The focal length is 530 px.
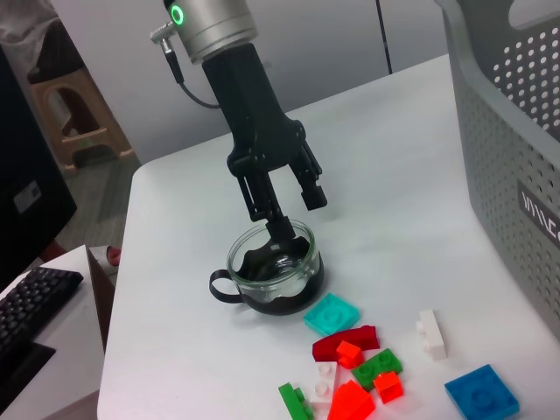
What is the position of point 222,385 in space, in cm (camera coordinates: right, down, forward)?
(-4.7, 12.9, 39.8)

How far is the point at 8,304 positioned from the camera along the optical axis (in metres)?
0.868

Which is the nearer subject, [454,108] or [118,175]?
[454,108]

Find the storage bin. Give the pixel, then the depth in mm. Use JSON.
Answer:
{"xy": [516, 131], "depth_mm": 273}

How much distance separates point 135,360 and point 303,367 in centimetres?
15.0

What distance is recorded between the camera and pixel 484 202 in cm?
39.4

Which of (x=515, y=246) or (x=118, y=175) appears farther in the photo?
(x=118, y=175)

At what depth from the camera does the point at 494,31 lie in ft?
1.320

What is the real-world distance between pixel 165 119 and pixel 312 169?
0.366 metres

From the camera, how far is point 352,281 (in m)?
0.438

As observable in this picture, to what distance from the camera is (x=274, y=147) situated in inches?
15.69

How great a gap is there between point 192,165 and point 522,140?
464mm

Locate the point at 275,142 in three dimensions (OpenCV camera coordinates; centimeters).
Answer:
(-0.8, -5.4, 39.9)

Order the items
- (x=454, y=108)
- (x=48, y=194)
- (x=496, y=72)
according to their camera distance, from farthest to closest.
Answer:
1. (x=48, y=194)
2. (x=454, y=108)
3. (x=496, y=72)

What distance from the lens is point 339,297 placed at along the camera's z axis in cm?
42.8

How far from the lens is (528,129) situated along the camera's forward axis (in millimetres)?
268

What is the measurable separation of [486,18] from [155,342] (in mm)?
368

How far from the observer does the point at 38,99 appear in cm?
241.8
